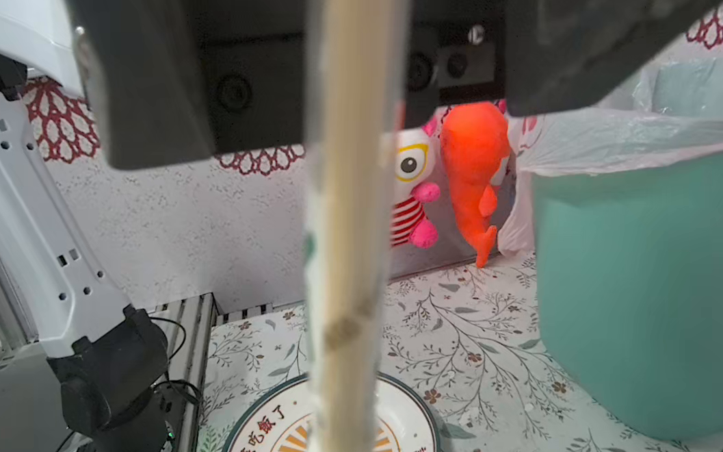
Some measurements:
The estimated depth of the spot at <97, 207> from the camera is 26.3 inches.
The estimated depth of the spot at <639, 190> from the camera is 13.1 inches.
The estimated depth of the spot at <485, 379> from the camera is 19.5 inches.
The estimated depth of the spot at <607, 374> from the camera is 16.6 inches.
